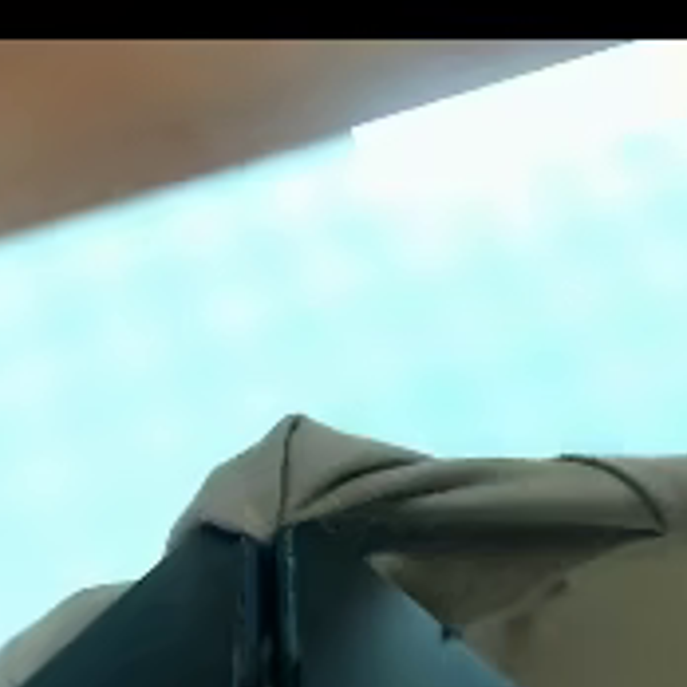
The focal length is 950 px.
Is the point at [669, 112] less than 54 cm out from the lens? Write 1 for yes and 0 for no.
0

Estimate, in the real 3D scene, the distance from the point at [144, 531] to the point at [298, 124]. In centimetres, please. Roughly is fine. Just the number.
33

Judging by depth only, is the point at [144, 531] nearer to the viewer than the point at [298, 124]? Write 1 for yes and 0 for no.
1

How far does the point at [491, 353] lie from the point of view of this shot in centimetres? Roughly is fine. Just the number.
66

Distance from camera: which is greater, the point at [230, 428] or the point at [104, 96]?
point at [104, 96]

